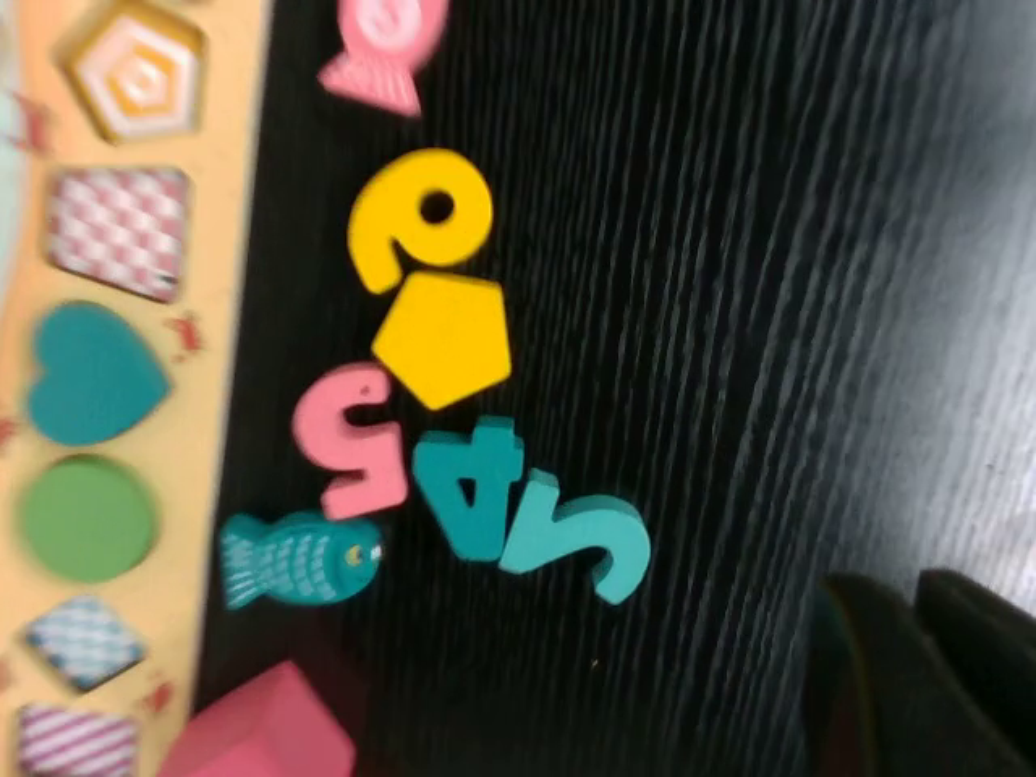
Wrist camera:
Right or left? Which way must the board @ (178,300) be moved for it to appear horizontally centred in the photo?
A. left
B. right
B. right

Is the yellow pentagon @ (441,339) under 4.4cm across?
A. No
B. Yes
B. Yes

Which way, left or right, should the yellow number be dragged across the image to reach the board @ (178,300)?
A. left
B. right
A. left

